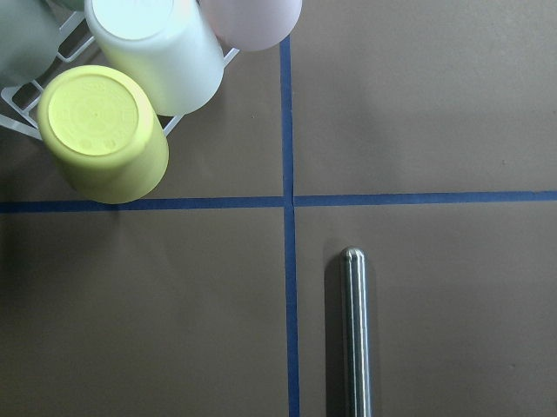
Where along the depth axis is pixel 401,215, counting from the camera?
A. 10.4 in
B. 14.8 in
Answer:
B.
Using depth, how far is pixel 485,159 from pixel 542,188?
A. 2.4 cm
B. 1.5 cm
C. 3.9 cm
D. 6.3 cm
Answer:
D.
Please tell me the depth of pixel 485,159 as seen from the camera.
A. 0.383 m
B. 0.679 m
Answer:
A.
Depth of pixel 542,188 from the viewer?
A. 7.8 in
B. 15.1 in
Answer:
B.
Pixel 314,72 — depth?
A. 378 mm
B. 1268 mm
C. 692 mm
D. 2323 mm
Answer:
A.
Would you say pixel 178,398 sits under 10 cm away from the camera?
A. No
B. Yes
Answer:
A.
